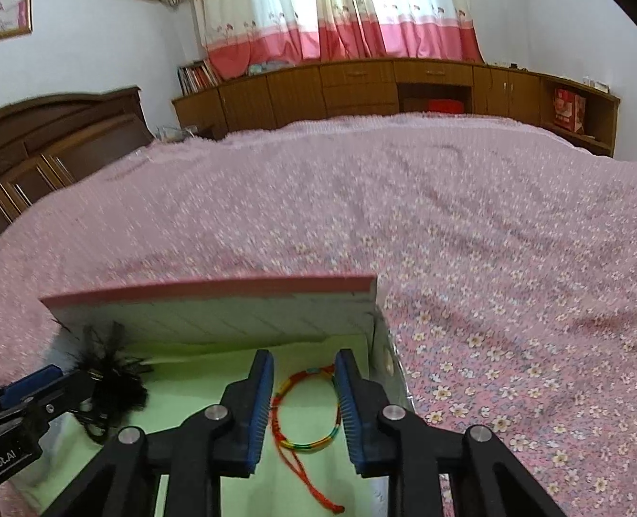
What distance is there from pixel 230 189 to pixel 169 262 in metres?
0.17

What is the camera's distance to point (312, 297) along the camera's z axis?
0.15 m

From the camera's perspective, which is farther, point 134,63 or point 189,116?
point 189,116

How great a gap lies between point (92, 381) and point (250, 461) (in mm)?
171

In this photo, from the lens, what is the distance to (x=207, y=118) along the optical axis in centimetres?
193.2

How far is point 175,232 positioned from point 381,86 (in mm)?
1914

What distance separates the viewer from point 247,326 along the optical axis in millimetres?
169

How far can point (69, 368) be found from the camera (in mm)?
179

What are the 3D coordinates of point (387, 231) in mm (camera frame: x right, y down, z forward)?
(71, -28, 295)

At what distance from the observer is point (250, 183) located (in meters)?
0.44

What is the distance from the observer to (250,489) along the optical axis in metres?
0.13

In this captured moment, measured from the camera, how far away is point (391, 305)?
0.23 m

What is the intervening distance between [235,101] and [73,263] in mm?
1893

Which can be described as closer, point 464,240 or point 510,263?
point 510,263

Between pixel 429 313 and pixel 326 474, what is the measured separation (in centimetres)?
13.7

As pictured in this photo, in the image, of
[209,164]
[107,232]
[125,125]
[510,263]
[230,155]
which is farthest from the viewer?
[125,125]

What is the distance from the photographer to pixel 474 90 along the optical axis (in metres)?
1.64

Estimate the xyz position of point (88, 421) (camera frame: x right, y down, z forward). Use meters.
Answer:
(-0.168, 0.115, 0.139)

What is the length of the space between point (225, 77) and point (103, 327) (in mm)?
2341

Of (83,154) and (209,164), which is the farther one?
(83,154)

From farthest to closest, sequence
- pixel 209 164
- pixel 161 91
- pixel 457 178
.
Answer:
pixel 161 91 → pixel 209 164 → pixel 457 178

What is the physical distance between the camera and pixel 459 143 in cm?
44.8

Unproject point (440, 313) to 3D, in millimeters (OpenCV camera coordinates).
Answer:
(94, 40, 207)
